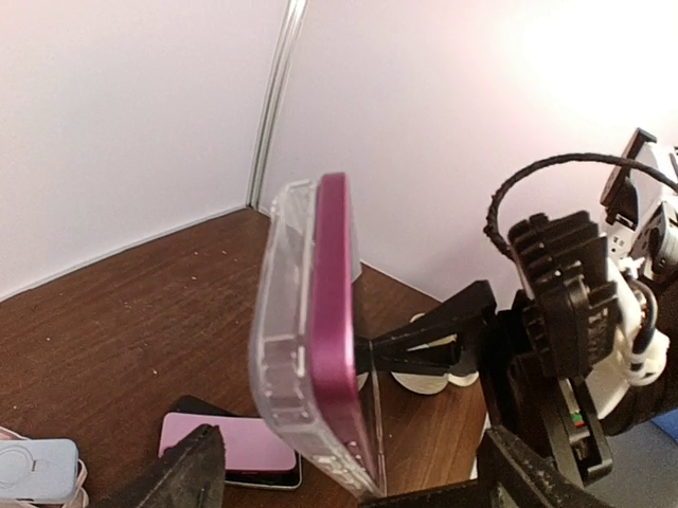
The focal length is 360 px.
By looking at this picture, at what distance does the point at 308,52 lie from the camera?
763 mm

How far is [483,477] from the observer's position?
7.9cm

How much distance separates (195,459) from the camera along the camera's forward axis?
0.07 m

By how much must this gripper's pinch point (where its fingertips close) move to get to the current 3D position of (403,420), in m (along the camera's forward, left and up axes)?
(0.362, -0.074, -0.161)

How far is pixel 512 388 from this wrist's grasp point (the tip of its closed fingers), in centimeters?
10.4

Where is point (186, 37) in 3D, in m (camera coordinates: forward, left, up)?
(0.537, 0.308, 0.433)

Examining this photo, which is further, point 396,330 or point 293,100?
point 293,100

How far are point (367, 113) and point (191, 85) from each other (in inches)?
15.21

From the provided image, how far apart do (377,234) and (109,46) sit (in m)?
0.69

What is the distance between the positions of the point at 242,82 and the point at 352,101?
0.855 ft

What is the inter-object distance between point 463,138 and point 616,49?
0.38 meters

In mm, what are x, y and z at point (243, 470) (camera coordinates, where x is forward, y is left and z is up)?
(313, 108, -210)

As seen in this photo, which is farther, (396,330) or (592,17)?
(592,17)

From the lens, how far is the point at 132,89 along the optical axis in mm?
498

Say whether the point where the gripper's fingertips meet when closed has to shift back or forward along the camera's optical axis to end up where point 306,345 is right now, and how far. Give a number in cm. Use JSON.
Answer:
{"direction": "back", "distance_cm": 3.2}

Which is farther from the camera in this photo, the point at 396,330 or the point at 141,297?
the point at 141,297

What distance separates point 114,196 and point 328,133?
50.0cm

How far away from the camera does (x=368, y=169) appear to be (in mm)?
798

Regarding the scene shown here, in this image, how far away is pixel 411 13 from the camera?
2.054ft

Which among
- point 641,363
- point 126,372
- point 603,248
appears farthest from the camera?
point 126,372

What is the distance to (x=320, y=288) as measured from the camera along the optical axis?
67 mm

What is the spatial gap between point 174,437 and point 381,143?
68.7 centimetres

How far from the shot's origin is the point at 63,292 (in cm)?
45.6

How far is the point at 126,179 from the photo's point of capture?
0.57m

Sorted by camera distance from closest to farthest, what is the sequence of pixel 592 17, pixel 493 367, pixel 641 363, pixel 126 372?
1. pixel 641 363
2. pixel 493 367
3. pixel 126 372
4. pixel 592 17

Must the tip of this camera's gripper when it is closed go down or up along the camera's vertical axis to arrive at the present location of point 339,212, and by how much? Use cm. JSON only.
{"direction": "up", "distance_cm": 6.5}

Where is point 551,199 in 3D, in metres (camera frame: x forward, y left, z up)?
(0.627, -0.405, 0.131)
